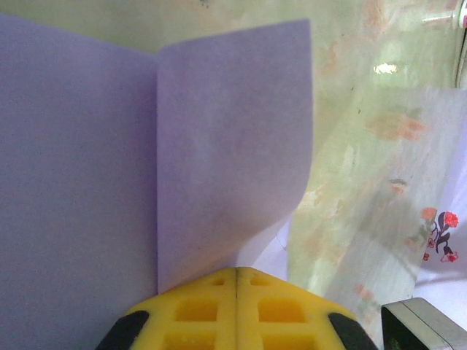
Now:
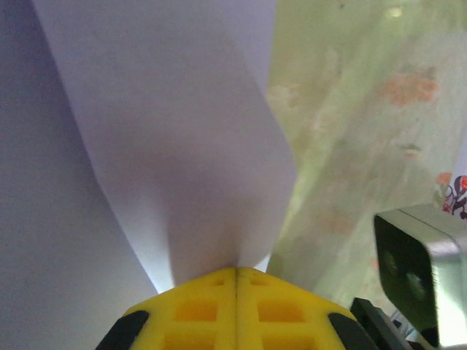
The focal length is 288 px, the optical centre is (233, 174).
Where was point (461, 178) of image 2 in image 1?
[445, 214]
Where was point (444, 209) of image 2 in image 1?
[428, 243]
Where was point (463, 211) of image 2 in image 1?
[447, 246]
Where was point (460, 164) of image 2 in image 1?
[444, 200]
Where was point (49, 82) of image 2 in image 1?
[148, 251]
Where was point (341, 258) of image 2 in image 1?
hidden
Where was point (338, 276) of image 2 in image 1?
hidden
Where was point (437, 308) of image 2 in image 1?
out of view
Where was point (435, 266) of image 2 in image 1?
out of view
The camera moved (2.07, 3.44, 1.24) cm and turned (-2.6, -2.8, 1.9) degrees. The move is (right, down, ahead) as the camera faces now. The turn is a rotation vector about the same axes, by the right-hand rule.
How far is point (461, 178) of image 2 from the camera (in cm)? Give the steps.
Same point in image 1: (445, 214)
Lens distortion: small
Without the rotation = (445, 214) rotated by (2.6, 2.8, -1.9) degrees = (467, 195)
Disparity in y = 195 - 178 = 17 px
Pixels from centre = 195 - 174 = 21 px
Depth = (focal length * move down - pixels from centre * move ahead) / disparity = (288 * 3.44 - 21 * 1.24) / 17 = (990.72 - 26.04) / 17 = 964.68 / 17 = 56.7 cm
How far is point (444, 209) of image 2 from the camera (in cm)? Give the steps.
Same point in image 1: (428, 243)
Lens distortion: small
Without the rotation = (428, 243) rotated by (2.6, 2.8, -1.9) degrees = (449, 225)
Disparity in y = 225 - 209 = 16 px
Pixels from centre = 225 - 174 = 51 px
Depth = (focal length * move down - pixels from centre * move ahead) / disparity = (288 * 3.44 - 51 * 1.24) / 16 = (990.72 - 63.24) / 16 = 927.48 / 16 = 58.0 cm
